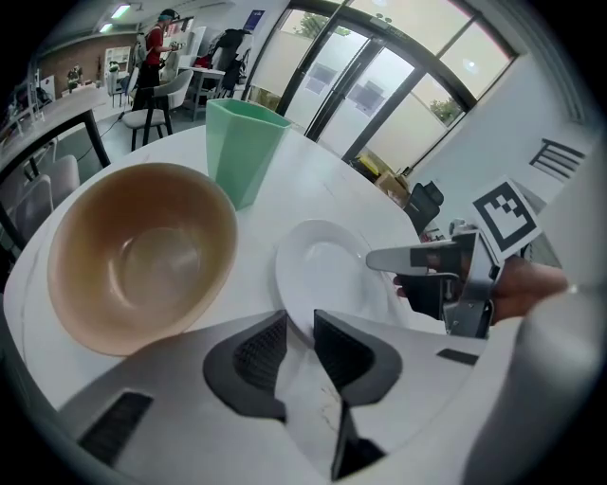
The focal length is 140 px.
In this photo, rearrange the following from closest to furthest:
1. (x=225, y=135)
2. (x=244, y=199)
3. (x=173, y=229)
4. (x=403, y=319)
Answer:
(x=225, y=135) < (x=173, y=229) < (x=244, y=199) < (x=403, y=319)

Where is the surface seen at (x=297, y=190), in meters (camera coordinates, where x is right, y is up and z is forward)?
(-0.006, 0.082, 0.223)

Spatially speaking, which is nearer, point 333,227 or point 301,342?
point 301,342

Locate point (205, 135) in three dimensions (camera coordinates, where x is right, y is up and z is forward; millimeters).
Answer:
(-173, 192, 195)

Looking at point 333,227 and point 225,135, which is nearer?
point 225,135

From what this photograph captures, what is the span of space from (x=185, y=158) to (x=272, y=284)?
0.674 ft

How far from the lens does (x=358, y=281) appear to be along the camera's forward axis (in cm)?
18.1

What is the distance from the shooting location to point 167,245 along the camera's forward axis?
0.095 meters

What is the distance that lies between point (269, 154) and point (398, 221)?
0.465 meters

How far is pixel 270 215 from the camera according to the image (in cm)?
16.8

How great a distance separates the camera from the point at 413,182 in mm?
1909

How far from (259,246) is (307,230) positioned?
61mm

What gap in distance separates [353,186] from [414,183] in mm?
2457

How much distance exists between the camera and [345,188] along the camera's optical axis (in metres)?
0.326

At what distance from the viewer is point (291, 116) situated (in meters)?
2.199

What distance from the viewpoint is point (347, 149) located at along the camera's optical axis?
2280mm

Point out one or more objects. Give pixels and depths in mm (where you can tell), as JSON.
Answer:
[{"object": "cup", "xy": [241, 148], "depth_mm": 90}, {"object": "bowl", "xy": [141, 256]}]

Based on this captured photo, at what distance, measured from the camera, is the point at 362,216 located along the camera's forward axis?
0.945 feet
